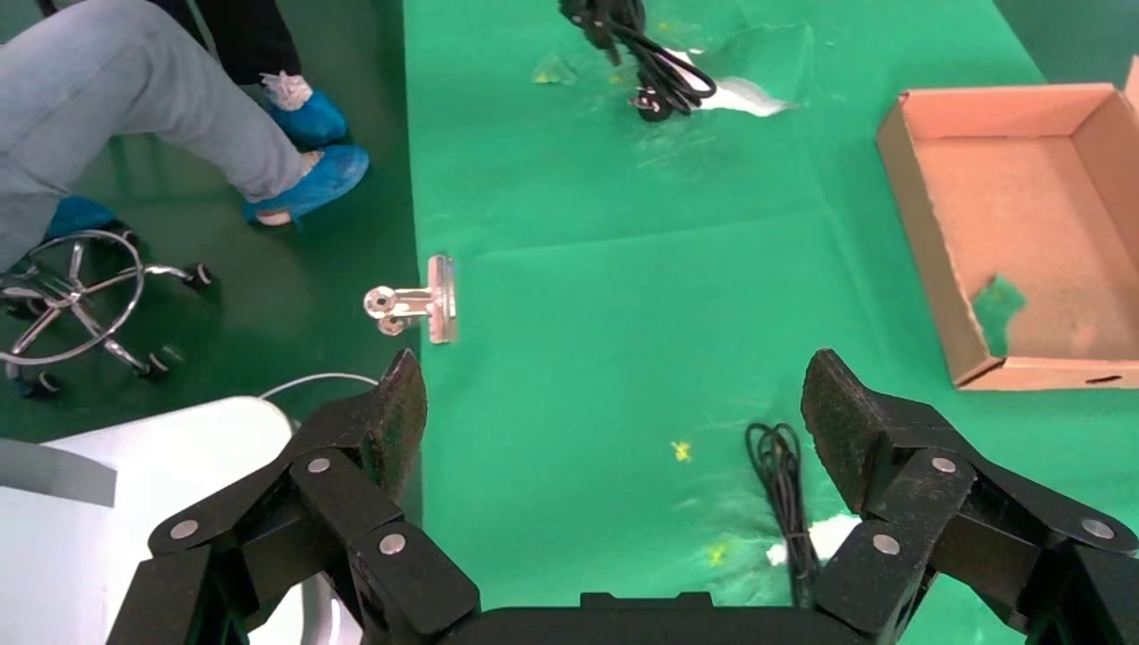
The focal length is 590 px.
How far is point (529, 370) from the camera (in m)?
0.432
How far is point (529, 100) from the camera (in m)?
0.549
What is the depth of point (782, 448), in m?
0.403
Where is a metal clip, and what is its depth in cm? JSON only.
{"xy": [396, 308], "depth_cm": 43.7}
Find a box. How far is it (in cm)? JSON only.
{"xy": [1010, 160], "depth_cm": 50.4}
